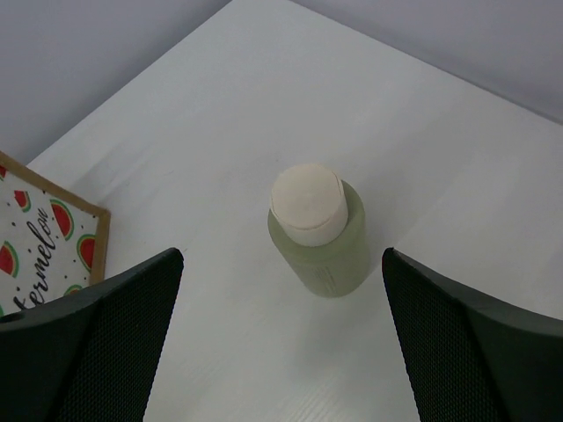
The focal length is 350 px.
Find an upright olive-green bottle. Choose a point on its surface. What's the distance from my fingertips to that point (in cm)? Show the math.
Where the fingertips would meet: at (282, 251), depth: about 14.9 cm
Upright olive-green bottle: at (318, 238), depth: about 22.0 cm
Ahead = object depth - fingertip depth = 22.0 - 14.9 = 7.1 cm
Right of the fingertips: about 2.3 cm
Down from the fingertips: about 0.0 cm
Distance = sqrt(ahead^2 + right^2 + down^2) = sqrt(7.1^2 + 2.3^2 + 0.0^2) = 7.5 cm
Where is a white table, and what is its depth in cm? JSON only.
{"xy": [439, 132], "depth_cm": 39.0}
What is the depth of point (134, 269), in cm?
11.5
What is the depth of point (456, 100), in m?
0.404
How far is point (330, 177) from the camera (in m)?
0.216
